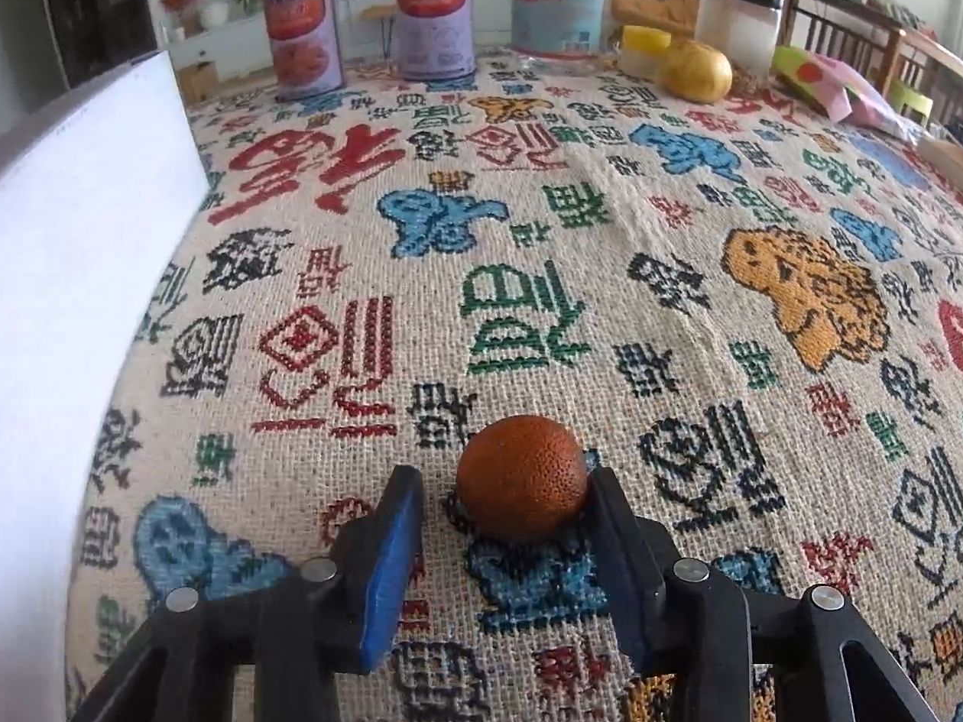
- the orange fruit at (x=520, y=477) est. width: 1.2 inches
- range the orange fruit at (x=520, y=477) to the yellow fruit at (x=695, y=73): 14.2 inches
- nearer item, the orange fruit at (x=520, y=477) vs the yellow fruit at (x=695, y=73): the orange fruit
